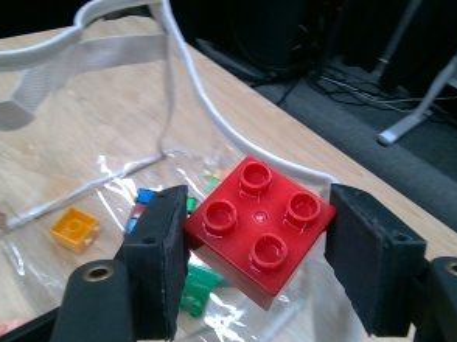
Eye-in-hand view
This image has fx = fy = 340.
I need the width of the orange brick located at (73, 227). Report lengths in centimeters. 3.7cm
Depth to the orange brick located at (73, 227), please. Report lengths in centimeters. 32.2cm
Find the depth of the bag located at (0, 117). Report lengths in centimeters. 20.2cm
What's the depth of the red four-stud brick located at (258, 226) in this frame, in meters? 0.089m
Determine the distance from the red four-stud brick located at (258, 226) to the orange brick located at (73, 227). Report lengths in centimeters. 28.2cm
